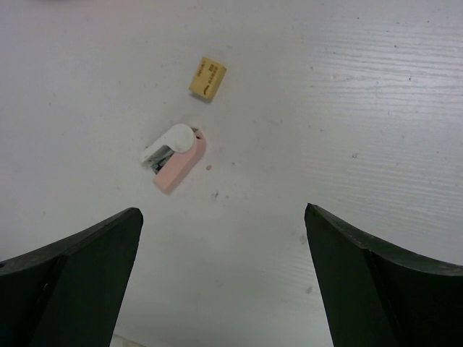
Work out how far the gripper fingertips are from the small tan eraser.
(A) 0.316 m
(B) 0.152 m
B
